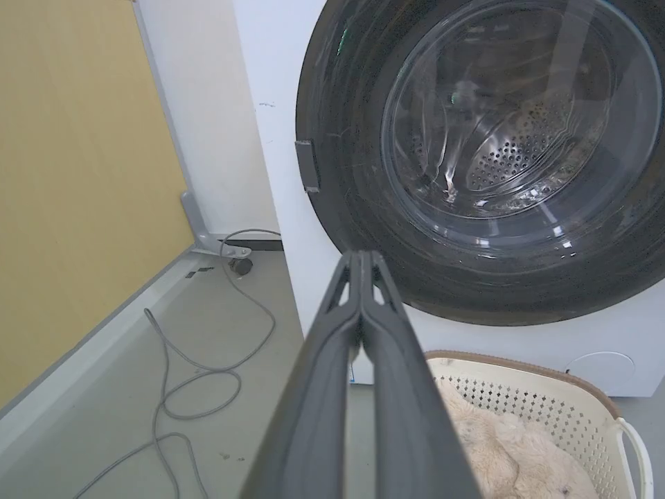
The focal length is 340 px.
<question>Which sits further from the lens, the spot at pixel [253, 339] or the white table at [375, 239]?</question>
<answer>not in this picture</answer>
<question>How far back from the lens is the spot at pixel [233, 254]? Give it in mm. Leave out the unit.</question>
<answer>1146</answer>
